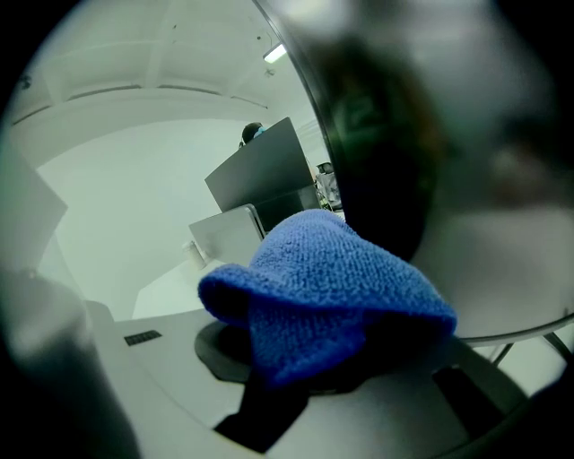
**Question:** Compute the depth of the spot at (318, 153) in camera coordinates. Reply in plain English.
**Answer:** In this image, the depth of the spot at (318, 153) is roughly 2.8m.

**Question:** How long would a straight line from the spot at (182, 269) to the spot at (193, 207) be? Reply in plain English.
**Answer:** Between the spot at (182, 269) and the spot at (193, 207), the distance is 1.0m.

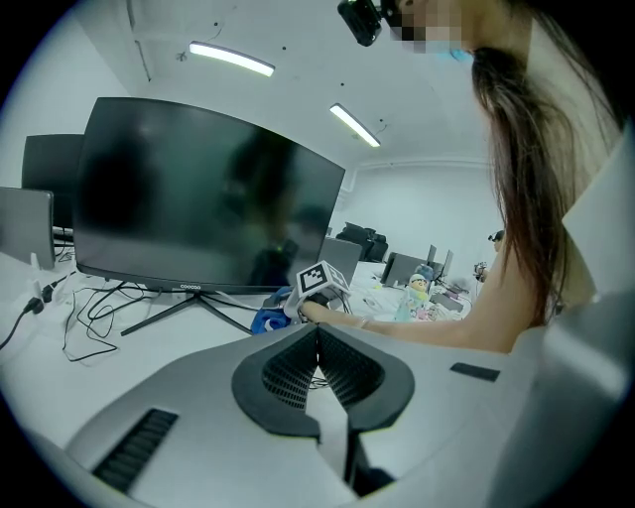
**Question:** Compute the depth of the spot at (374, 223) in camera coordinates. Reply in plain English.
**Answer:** In this image, the depth of the spot at (374, 223) is roughly 3.4m.

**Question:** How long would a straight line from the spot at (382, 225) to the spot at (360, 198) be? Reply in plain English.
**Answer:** Between the spot at (382, 225) and the spot at (360, 198), the distance is 1.0m.

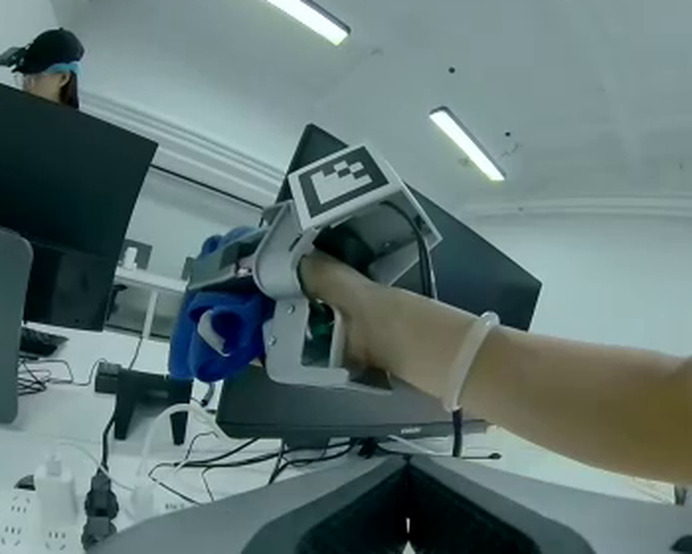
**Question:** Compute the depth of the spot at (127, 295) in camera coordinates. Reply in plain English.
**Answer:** In this image, the depth of the spot at (127, 295) is roughly 2.8m.

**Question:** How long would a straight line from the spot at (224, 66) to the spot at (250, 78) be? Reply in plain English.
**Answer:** Between the spot at (224, 66) and the spot at (250, 78), the distance is 0.3m.

